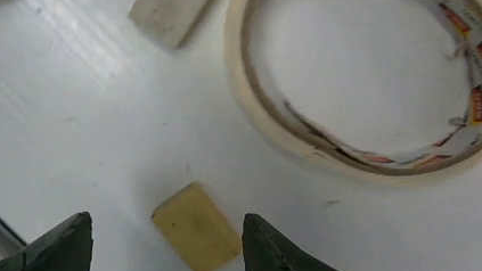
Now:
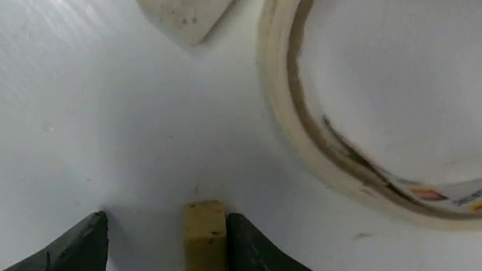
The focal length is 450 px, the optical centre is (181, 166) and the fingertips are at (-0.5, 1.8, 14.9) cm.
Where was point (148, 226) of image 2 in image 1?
[150, 202]
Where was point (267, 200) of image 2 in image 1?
[244, 173]
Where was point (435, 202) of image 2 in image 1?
[383, 163]
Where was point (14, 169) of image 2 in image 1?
[44, 158]
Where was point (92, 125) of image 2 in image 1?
[102, 119]
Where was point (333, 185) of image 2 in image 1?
[291, 151]
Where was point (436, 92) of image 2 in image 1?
[375, 75]
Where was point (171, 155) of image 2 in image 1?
[165, 139]
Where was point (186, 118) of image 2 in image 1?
[174, 107]
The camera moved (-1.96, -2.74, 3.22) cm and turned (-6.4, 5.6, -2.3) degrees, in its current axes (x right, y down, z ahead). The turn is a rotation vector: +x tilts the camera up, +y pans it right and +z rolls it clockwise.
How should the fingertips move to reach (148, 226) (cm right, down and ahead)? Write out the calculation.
In image 1: (150, 202)
Lens distortion: small
With the camera's turn undone = (150, 202) rotated by (6.4, -5.6, 2.3) degrees = (105, 150)
Parallax in y = 150 - 226 = -76 px
Pixels from centre = 150 - 166 = -16 px
Depth = (focal length * move down - pixels from centre * move ahead) / parallax = (450 * (-2.74) - (-16) * 3.22) / (-76) = (-1233 - (-51.52)) / (-76) = -1181.48 / (-76) = 15.5 cm
Right of the camera = (x - centre x) * depth / focal length = (148 - 181) * 15.5 / 450 = -1.1 cm
Down from the camera = (y - centre y) * depth / focal length = (226 - 166) * 15.5 / 450 = 2.1 cm
From the fingertips = (right, down, depth) - fingertips = (-1.1, 2.1, 15.5) - (-0.5, 1.8, 14.9) = (-0.6, 0.3, 0.6) cm
Between the fingers? yes
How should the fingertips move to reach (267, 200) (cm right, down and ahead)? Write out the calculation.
In image 1: (244, 173)
Lens distortion: small
With the camera's turn undone = (244, 173) rotated by (6.4, -5.6, 2.3) degrees = (200, 124)
Parallax in y = 124 - 200 = -76 px
Pixels from centre = 124 - 166 = -42 px
Depth = (focal length * move down - pixels from centre * move ahead) / parallax = (450 * (-2.74) - (-42) * 3.22) / (-76) = (-1233 - (-135.24)) / (-76) = -1097.76 / (-76) = 14.4 cm
Right of the camera = (x - centre x) * depth / focal length = (267 - 181) * 14.4 / 450 = 2.8 cm
Down from the camera = (y - centre y) * depth / focal length = (200 - 166) * 14.4 / 450 = 1.1 cm
From the fingertips = (right, down, depth) - fingertips = (2.8, 1.1, 14.4) - (-0.5, 1.8, 14.9) = (3.3, -0.7, -0.5) cm
Between the fingers? maybe
